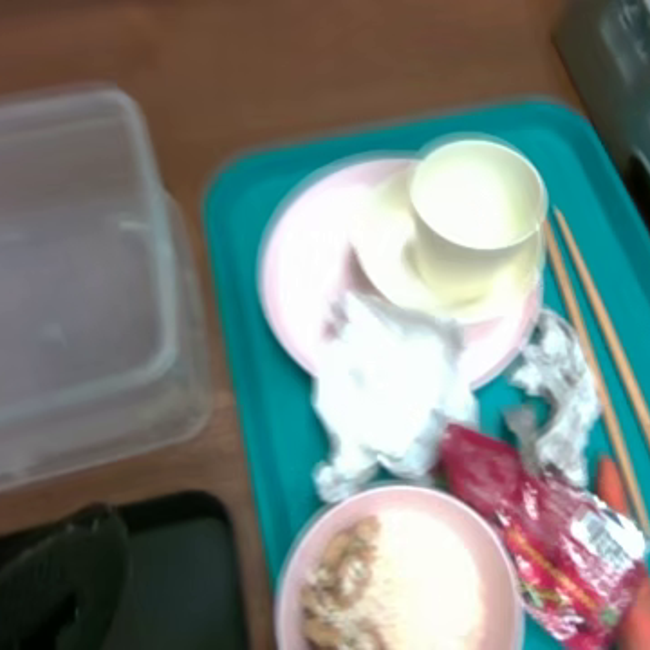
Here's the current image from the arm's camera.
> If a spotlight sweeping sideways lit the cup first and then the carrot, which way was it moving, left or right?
right
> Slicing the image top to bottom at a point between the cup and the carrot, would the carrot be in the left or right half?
right
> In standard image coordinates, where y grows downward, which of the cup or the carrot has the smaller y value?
the cup
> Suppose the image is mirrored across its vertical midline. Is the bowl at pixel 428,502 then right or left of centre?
left
